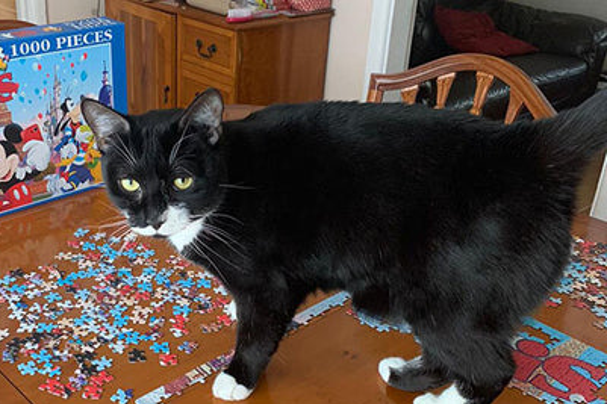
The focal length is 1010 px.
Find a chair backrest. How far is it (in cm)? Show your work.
Location: (482, 83)
Opposite edges: (371, 76), (542, 93)
Span in the image = sqrt((542 - 371)^2 + (93 - 76)^2) = 172 px
True span ≈ 39.0 cm
Distance = focal length * true span / span in the image = 1010 * 39.0 / 172 = 229.0 cm
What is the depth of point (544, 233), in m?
1.590
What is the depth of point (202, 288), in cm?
195.9
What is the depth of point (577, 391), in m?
1.741
